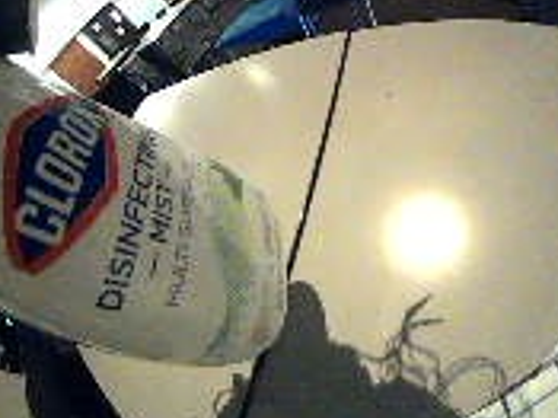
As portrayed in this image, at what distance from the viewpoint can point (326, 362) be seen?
211 millimetres

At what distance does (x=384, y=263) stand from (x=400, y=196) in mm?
75

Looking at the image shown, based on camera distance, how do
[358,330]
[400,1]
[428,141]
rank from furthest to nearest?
[400,1], [428,141], [358,330]

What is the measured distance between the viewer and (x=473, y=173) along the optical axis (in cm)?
21.1

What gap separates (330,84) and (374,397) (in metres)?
0.423

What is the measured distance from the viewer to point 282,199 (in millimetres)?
314

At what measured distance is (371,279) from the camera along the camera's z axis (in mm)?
226

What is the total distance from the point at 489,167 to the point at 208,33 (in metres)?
4.014

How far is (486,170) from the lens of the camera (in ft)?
0.671

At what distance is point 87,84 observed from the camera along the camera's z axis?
388.3 centimetres

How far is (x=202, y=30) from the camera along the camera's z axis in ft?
9.649

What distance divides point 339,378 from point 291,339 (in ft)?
0.207

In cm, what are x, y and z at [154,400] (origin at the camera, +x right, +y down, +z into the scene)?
(-18.0, 28.3, 26.8)

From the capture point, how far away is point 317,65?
404 mm

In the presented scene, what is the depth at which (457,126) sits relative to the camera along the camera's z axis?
23.8 centimetres

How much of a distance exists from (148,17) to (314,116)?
603.2 cm

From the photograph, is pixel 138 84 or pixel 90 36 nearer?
pixel 138 84

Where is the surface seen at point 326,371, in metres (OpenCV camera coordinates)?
(0.047, 0.159, 0.206)

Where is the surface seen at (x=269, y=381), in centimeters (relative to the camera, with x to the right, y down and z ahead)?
(-1.0, 18.6, 22.6)

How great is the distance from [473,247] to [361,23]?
212.4cm

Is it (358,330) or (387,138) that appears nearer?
(358,330)

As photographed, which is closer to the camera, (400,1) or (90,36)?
(400,1)

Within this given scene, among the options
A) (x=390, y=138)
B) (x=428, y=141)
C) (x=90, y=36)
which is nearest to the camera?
(x=428, y=141)
